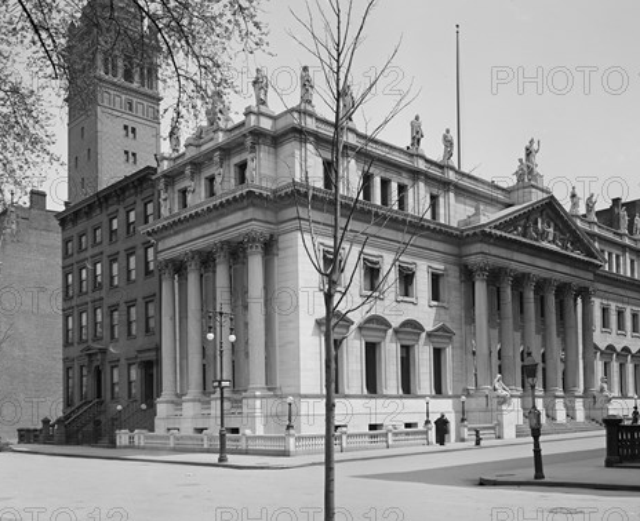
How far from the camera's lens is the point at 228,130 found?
144 ft

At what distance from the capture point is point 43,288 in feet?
215

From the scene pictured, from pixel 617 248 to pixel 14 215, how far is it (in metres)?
64.5

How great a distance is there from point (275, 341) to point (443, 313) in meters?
12.3

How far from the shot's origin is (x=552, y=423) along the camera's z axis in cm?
5139

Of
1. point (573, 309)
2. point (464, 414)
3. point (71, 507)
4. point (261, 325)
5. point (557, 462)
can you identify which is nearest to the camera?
point (71, 507)

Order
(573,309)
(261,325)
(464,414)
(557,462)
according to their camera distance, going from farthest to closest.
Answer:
(573,309) → (464,414) → (261,325) → (557,462)

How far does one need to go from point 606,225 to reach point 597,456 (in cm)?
4949

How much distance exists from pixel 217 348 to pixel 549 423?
21971 millimetres

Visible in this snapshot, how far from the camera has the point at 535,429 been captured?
20.7m

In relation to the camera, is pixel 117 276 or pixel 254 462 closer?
pixel 254 462

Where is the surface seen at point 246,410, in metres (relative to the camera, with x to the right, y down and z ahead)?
(-3.50, 7.11, 39.46)

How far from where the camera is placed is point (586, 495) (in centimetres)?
1690

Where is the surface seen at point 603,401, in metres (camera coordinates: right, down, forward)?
(20.21, 10.07, 58.39)

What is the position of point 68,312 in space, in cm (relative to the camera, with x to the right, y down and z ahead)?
(-1792, 370, 5991)

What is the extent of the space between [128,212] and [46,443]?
53.4ft

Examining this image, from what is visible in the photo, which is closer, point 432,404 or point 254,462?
point 254,462

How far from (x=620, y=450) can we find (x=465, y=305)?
27.5 m

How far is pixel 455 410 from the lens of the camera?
47871 mm

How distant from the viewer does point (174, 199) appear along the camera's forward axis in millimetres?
47863

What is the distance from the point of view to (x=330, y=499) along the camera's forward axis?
7.38 m

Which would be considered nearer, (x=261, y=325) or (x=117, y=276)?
(x=261, y=325)

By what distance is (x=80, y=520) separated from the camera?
593 inches
